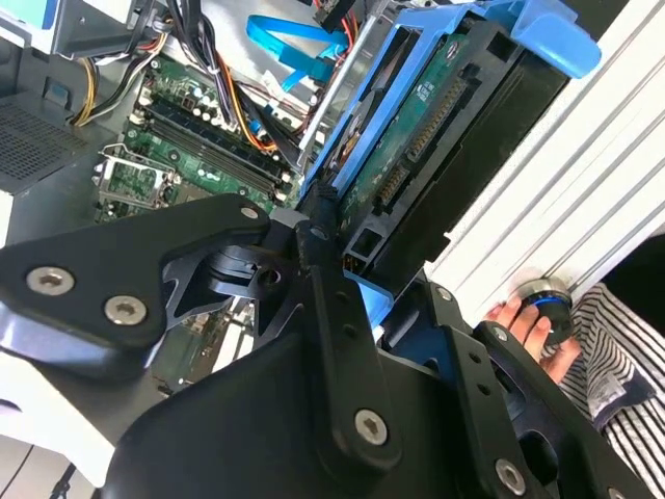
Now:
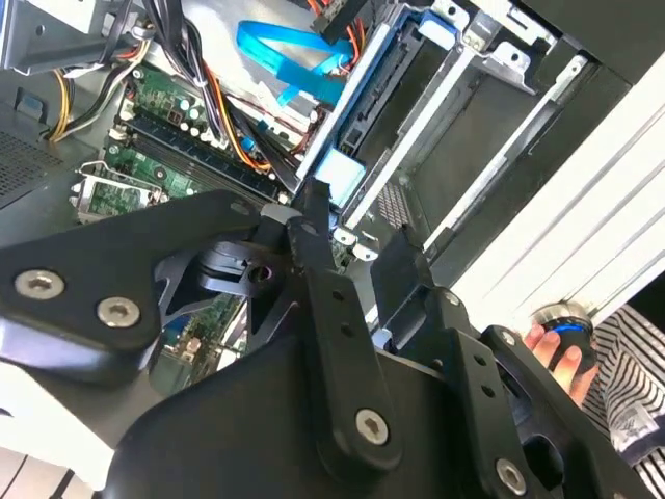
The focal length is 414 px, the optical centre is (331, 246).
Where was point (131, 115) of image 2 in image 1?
[149, 101]
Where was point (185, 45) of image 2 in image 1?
[201, 36]
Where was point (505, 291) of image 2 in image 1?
[490, 267]
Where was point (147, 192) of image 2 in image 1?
[161, 173]
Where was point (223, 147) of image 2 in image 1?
[232, 130]
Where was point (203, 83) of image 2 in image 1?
[216, 71]
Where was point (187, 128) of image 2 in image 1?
[199, 113]
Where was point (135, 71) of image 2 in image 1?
[153, 61]
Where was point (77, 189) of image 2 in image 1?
[99, 169]
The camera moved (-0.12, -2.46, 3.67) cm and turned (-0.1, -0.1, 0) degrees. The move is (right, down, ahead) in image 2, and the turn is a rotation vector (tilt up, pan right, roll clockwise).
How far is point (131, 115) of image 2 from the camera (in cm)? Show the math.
Same point in image 1: (149, 101)
Lens distortion: small
Without the rotation = (149, 101) rotated by (0.1, 0.1, 0) degrees = (150, 100)
Parallax in x = 150 - 131 = 19 px
Pixels from centre = 150 - 331 = -181 px
Depth = (focal length × move right - pixels from centre × move ahead) / parallax = (414 × (-0.12) - (-181) × 3.67) / 19 = (-49.68 - (-664.27)) / 19 = 614.59 / 19 = 32.3 cm
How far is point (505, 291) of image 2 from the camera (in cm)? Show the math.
Same point in image 1: (490, 267)
Lens distortion: small
Without the rotation = (490, 267) rotated by (0.1, 0.1, 0) degrees = (491, 266)
Parallax in y = 266 - 291 = -25 px
Pixels from centre = 266 - 246 = 20 px
Depth = (focal length × move down - pixels from centre × move ahead) / parallax = (414 × (-2.46) - 20 × 3.67) / (-25) = (-1018.44 - 73.4) / (-25) = -1091.84 / (-25) = 43.7 cm
